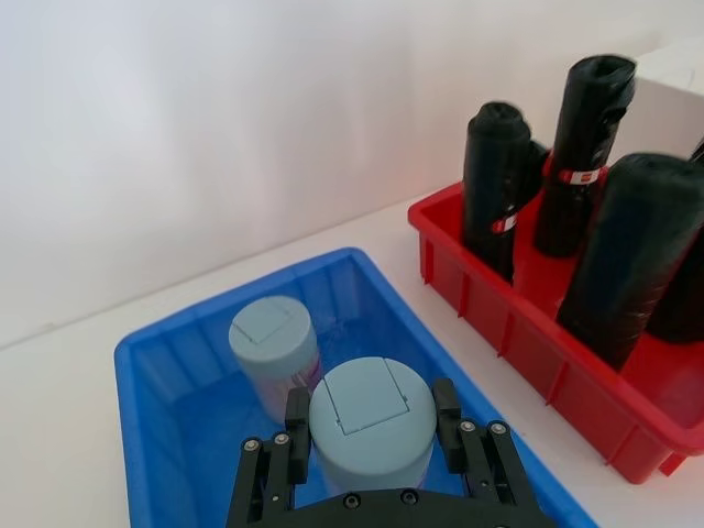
- What distance separates pixel <62, 114> from the camera?
- Roughly 291 millimeters.
- Could you estimate how far pixel <408, 282> is from the camera?
- Roughly 391 millimeters.
- distance from camera to pixel <448, 314>?
- Roughly 360 millimeters.
- Looking at this photo, what's the depth of pixel <517, 202>?
- Roughly 282 millimeters.
- In this picture, how far from the camera is pixel <365, 262>?
- Roughly 309 millimeters.
- What's the as-the-crow-flies distance from pixel <448, 314> to pixel <488, 296>?
- Roughly 61 millimeters.
- camera to pixel <88, 28> distance pls
- Roughly 273 millimeters.
- distance from camera to pixel <488, 296>?
- Roughly 304 millimeters.
